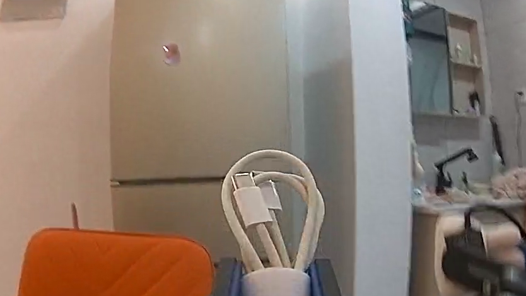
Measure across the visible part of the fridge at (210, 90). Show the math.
Physical size ≈ 50.7 cm
Edges: (110, 90), (287, 90)
Size in pixels = 287 − 110 = 177 px
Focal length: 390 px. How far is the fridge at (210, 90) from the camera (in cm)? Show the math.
Depth = focal length × physical size / size in pixels = 390 × 50.7 / 177 = 111.7 cm
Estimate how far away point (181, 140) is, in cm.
104.1
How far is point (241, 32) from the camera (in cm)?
108.7
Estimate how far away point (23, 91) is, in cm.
133.8
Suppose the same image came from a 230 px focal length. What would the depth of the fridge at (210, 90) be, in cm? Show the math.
Depth = focal length × physical size / size in pixels = 230 × 50.7 / 177 = 65.9 cm
